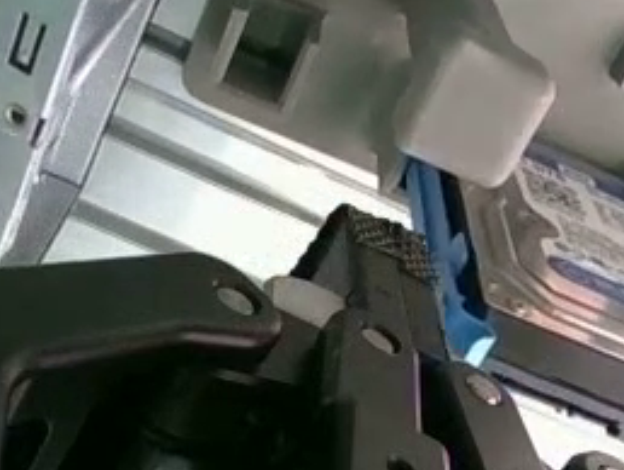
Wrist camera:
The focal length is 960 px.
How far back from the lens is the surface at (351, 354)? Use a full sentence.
The range from the camera to the surface at (351, 354) is 113 mm.
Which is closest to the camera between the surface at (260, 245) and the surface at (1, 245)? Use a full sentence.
Of the surface at (1, 245) and the surface at (260, 245), the one nearer the lens is the surface at (1, 245).
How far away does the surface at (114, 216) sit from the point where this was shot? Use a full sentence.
The photo places the surface at (114, 216) at a depth of 397 mm.
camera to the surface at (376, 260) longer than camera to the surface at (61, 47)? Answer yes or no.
No.
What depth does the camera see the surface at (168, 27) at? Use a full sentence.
From the lens, the surface at (168, 27) is about 362 mm away.
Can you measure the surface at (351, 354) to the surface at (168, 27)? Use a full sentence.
Measured point to point, the surface at (351, 354) and the surface at (168, 27) are 271 mm apart.
